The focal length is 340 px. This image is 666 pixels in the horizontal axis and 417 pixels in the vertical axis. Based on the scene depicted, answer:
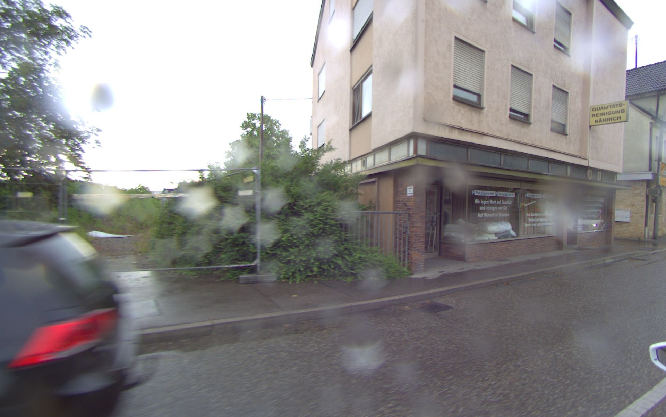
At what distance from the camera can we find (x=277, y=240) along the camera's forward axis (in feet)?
22.8

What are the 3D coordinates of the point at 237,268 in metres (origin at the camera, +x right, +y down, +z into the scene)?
(-2.00, 1.12, 6.97)

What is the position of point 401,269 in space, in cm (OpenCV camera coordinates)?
(148, 125, 763)

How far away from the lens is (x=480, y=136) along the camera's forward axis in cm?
883

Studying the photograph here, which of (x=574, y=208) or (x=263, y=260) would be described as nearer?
(x=263, y=260)

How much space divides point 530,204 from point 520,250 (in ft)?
8.57

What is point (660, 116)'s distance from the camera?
2078 cm

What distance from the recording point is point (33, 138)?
9.42m

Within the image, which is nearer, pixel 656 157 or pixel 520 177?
pixel 520 177

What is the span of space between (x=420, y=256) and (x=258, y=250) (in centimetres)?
365

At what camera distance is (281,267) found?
680cm

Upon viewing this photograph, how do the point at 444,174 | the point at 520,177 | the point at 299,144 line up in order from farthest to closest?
the point at 520,177 > the point at 444,174 > the point at 299,144

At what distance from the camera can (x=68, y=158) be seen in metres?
12.2

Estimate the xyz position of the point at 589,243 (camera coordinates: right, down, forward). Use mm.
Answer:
(10728, 1310, 14409)

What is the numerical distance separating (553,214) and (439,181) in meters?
5.82

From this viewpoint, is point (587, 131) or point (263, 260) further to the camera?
point (587, 131)

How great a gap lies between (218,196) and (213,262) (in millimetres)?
1354

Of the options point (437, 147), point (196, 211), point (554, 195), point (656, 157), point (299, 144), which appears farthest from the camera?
point (656, 157)

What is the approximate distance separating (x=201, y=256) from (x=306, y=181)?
8.81 ft

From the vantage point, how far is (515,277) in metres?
7.81

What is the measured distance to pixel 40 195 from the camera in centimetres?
1297

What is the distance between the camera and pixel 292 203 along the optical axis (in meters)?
7.23

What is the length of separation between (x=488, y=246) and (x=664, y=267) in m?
4.62
